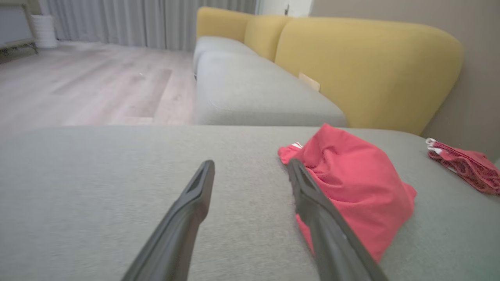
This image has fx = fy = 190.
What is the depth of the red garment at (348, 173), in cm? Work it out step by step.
Real size ≈ 13.8 cm
Edge pixels: (313, 136), (399, 226)
Apparent size = √((399 − 313)² + (226 − 136)²) = 124 px
Distance = focal length × real size / apparent size = 190 × 13.8 / 124 = 21.1 cm
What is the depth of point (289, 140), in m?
0.398
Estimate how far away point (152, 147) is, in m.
0.314
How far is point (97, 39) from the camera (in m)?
2.938
